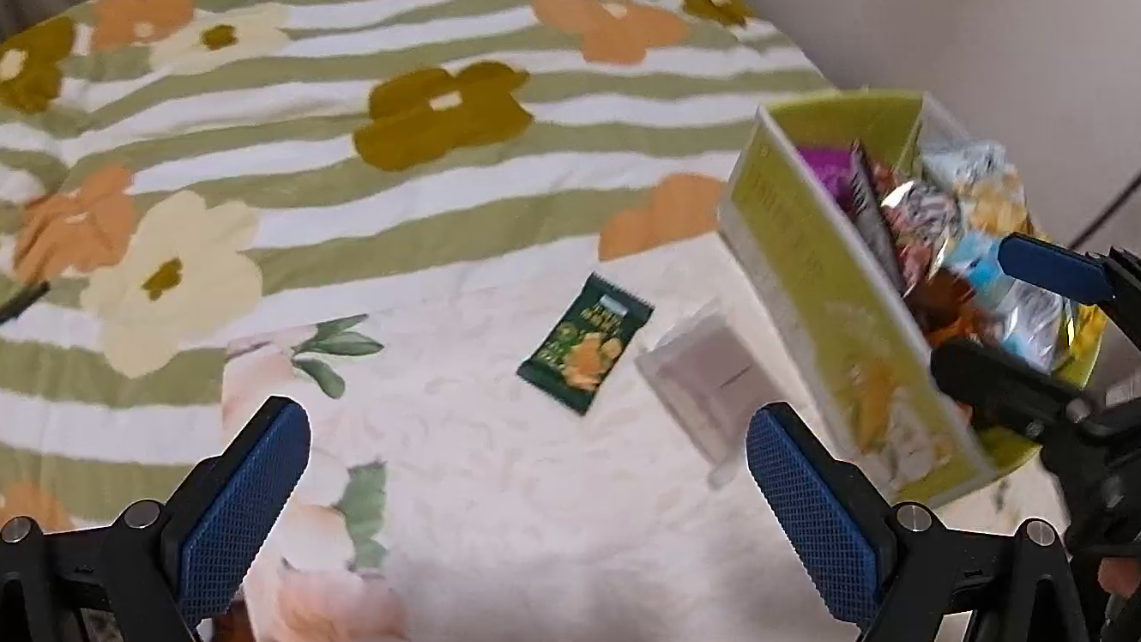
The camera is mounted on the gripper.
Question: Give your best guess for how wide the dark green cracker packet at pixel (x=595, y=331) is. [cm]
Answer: Maybe 5.2 centimetres.

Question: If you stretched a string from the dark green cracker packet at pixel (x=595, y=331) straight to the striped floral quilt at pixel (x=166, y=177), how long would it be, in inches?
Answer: That's roughly 27.8 inches.

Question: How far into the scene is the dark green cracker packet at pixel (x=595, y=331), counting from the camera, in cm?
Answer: About 39.6 centimetres from the camera.

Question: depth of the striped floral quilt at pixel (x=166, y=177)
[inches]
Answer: 26.9 inches, roughly.

